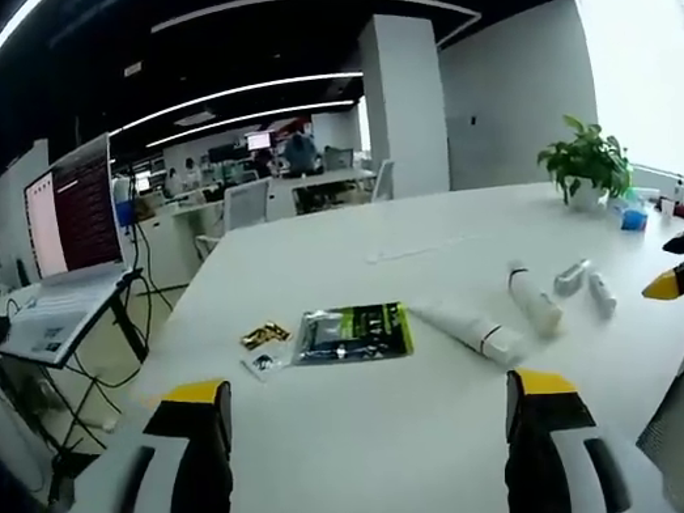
I'd like the distance from the camera to the white table located at (x=377, y=486). (Unit: centimeters) A rough figure will do. Answer in a sentence. I'd say 17 cm.
Find the distance between the long white tube located at (x=468, y=329) and the small gold wrapper located at (x=258, y=334). (Unit: centimeters) A rough figure will do. Answer in a sentence. It's about 31 cm.
How much more distant from the viewpoint is the green packet located at (x=351, y=330) than the long white tube located at (x=468, y=329) in centimeters? A rough figure will do. Tell me briefly. Roughly 8 cm.
Could you estimate how far the small gold wrapper located at (x=258, y=334) is from the camera in centimeters? A rough figure will do. Tell me briefly. About 41 cm from the camera.
What is the depth value of the white bottle located at (x=532, y=301) in centimeters? A rough figure will do. Tell me briefly. About 31 cm from the camera.
